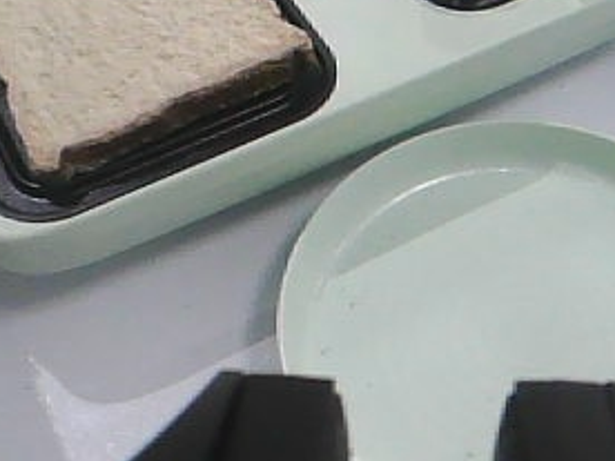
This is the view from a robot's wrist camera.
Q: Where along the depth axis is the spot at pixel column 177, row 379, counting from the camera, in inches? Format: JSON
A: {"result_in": 16.4}
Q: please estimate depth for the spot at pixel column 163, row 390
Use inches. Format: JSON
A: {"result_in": 16.3}
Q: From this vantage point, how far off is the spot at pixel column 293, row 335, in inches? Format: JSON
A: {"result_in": 15.9}
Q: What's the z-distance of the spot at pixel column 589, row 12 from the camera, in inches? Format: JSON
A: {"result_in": 17.1}
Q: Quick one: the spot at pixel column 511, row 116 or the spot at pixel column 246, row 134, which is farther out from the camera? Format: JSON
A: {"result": "spot at pixel column 511, row 116"}
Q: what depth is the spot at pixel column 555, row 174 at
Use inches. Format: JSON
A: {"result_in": 17.6}
